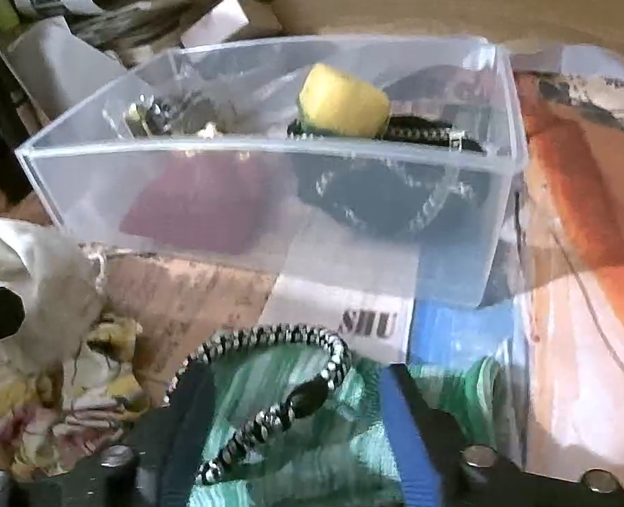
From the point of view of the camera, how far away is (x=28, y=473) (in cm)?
12.6

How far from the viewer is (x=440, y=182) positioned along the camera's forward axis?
0.134 meters

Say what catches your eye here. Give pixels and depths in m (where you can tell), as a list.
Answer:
- clear plastic bin (279,161)
- black-and-white braided band (279,395)
- yellow flowered cloth (66,388): 0.139 m
- yellow sponge (341,102): 0.192 m
- green cloth (299,457): 0.106 m
- black chained pouch (389,202): 0.148 m

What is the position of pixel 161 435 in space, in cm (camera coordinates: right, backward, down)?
(-3.1, -7.8, 3.8)

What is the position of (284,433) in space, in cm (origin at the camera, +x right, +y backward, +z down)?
(-0.8, -11.2, 5.1)

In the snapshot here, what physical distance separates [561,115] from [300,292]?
271 mm

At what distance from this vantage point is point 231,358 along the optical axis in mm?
138

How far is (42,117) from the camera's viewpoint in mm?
316

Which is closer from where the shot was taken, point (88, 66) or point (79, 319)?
point (79, 319)

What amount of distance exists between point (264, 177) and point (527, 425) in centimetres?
13.0

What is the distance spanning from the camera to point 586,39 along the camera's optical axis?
0.291 meters

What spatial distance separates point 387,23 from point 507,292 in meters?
0.300

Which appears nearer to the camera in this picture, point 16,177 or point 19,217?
point 19,217

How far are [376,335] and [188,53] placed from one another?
257mm

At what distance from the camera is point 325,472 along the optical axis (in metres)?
0.103

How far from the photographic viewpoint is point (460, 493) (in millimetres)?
65

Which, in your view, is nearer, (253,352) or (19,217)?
(253,352)

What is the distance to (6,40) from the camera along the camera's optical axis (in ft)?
0.965
